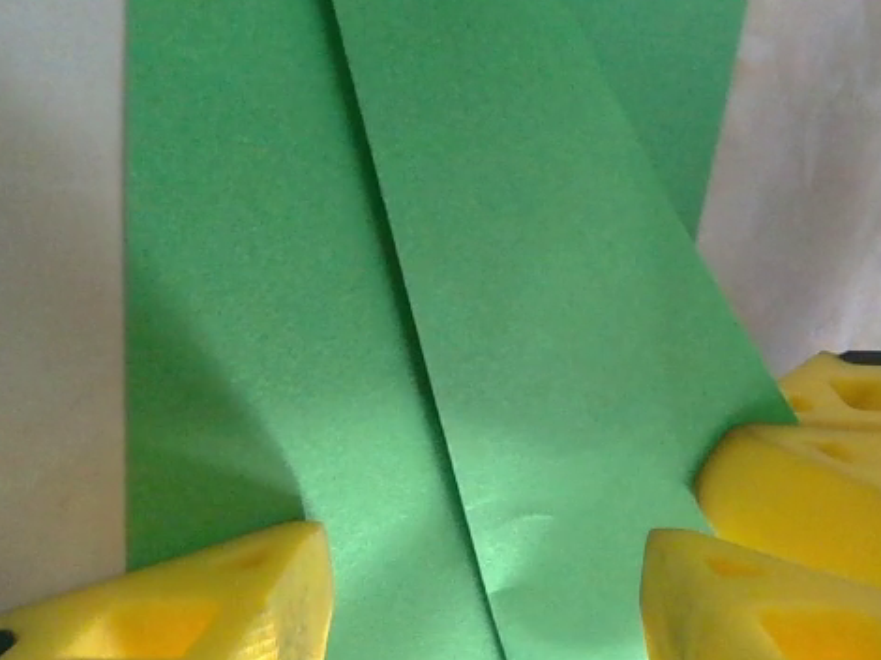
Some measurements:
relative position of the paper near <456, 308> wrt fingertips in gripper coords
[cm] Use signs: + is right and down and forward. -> [-0.4, -2.8, 1.6]
